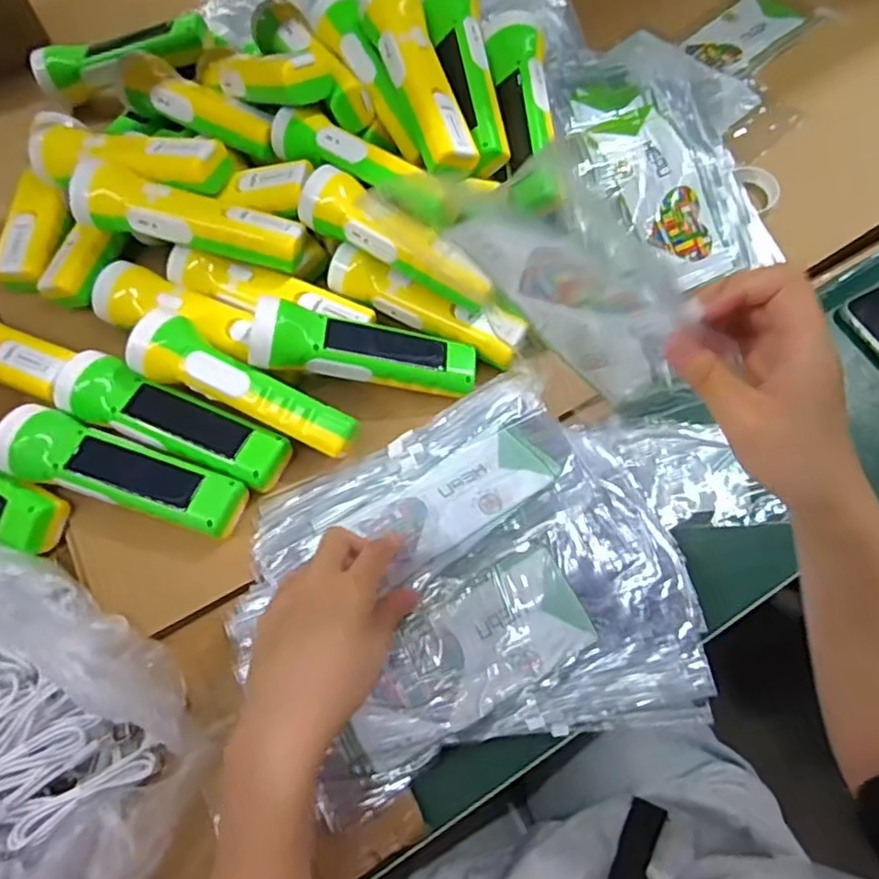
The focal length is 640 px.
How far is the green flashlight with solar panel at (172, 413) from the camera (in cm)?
46.4
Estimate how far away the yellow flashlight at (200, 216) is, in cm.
49.2
